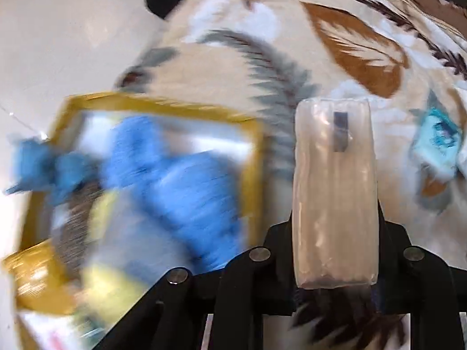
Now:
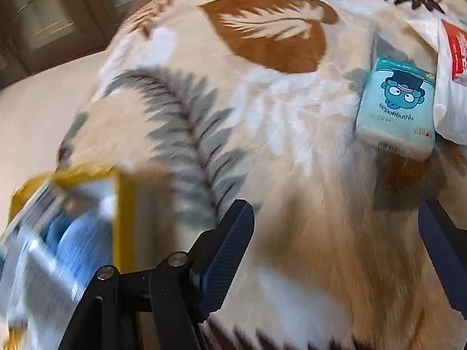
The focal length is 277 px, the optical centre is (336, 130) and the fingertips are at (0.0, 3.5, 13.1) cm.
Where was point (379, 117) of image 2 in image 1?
[428, 147]
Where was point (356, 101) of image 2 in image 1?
[416, 132]
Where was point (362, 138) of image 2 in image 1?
[414, 157]
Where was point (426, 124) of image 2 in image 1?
[452, 161]
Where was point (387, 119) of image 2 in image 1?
[432, 150]
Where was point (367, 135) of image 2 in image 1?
[419, 156]
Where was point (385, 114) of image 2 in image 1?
[432, 146]
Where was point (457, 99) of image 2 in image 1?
out of view
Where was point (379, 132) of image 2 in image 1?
[426, 156]
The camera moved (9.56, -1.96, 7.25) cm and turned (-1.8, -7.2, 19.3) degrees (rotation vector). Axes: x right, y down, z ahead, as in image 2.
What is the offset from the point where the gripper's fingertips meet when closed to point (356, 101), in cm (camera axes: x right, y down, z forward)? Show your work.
Same point in image 1: (416, 132)
Lens distortion: small
Without the rotation = (416, 132) rotated by (1.8, 7.2, -19.3) degrees = (449, 90)
Shift in x = 449 − 356 = 93 px
Pixels from centre = 449 − 336 = 113 px
Depth = (focal length × move right − pixels from centre × move ahead) / shift = (277 × 9.56 − 113 × 7.25) / 93 = (2648.12 − 819.25) / 93 = 1828.87 / 93 = 19.7 cm
Right of the camera = (x − centre x) × depth / focal length = (356 − 336) × 19.7 / 277 = 1.4 cm
Down from the camera = (y − centre y) × depth / focal length = (101 − 130) × 19.7 / 277 = -2.1 cm
Offset = (right, down, depth) − fingertips = (1.4, -2.1, 19.7) − (0.0, 3.5, 13.1) = (1.4, -5.6, 6.6) cm
Between the fingers? no
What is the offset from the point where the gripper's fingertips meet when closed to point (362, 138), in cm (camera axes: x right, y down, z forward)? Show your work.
Same point in image 1: (414, 157)
Lens distortion: small
Without the rotation = (414, 157) rotated by (1.8, 7.2, -19.3) degrees = (456, 115)
Shift in x = 456 − 362 = 94 px
Pixels from centre = 456 − 336 = 120 px
Depth = (focal length × move right − pixels from centre × move ahead) / shift = (277 × 9.56 − 120 × 7.25) / 94 = (2648.12 − 870) / 94 = 1778.12 / 94 = 18.9 cm
Right of the camera = (x − centre x) × depth / focal length = (362 − 336) × 18.9 / 277 = 1.8 cm
Down from the camera = (y − centre y) × depth / focal length = (138 − 130) × 18.9 / 277 = 0.5 cm
Offset = (right, down, depth) − fingertips = (1.8, 0.5, 18.9) − (0.0, 3.5, 13.1) = (1.8, -3.0, 5.8) cm
Between the fingers? no
